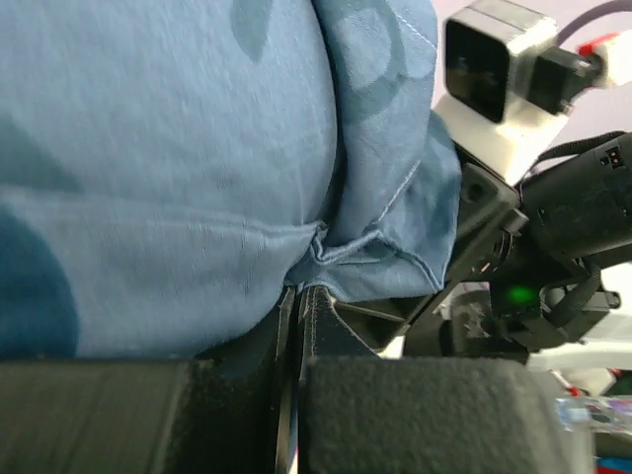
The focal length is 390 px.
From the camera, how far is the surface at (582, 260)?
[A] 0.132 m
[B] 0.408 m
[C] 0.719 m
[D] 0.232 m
D
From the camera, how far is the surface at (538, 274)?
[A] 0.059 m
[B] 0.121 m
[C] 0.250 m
C
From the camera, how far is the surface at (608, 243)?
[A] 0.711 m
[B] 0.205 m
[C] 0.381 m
B
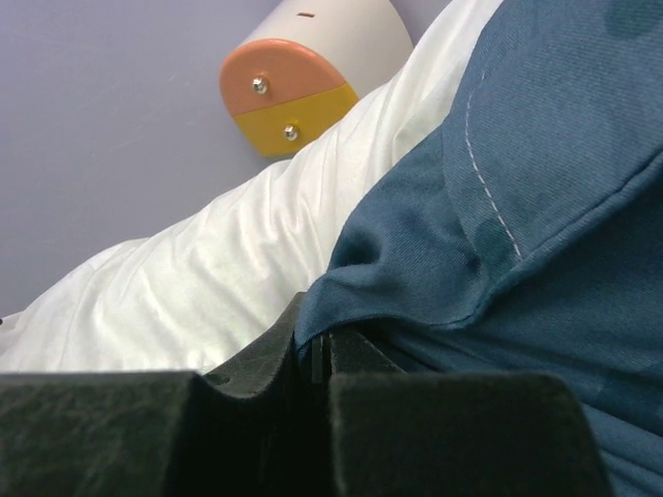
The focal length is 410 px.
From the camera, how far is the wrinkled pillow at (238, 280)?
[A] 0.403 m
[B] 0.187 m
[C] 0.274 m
B
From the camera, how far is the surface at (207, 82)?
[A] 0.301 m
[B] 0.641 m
B
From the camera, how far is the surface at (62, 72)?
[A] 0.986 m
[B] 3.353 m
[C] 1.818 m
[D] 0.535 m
D
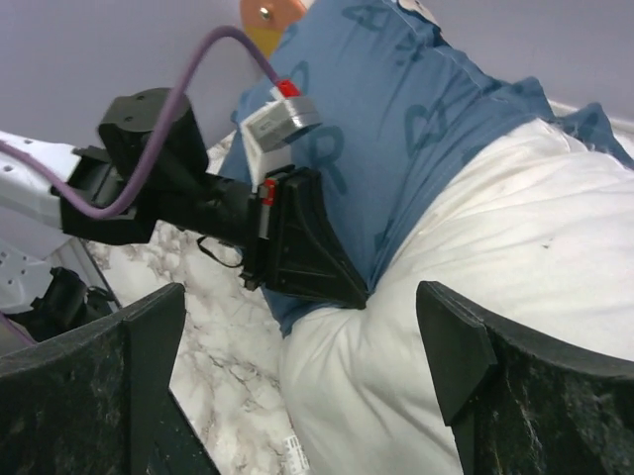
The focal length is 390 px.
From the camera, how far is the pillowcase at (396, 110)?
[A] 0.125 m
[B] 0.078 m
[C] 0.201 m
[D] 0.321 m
D
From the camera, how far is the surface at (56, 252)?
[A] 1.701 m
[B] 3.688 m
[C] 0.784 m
C
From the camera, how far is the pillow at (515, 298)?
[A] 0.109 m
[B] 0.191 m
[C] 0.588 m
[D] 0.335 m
B
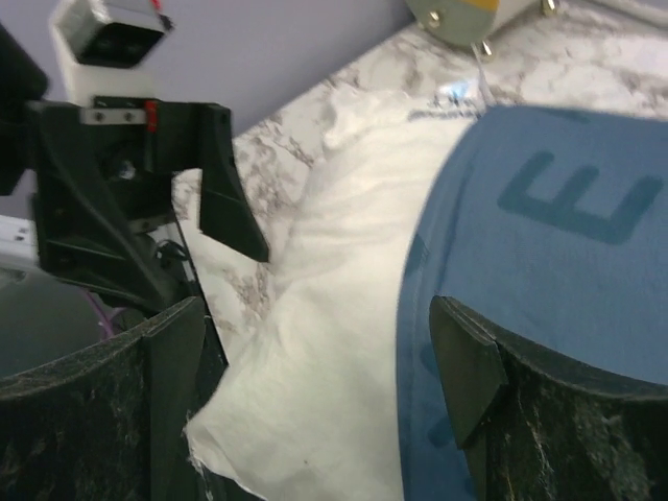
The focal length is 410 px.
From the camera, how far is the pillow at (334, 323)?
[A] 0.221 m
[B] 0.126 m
A
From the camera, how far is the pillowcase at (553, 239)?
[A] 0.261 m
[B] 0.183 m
B
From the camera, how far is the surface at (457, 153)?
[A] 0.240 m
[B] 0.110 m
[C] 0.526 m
A
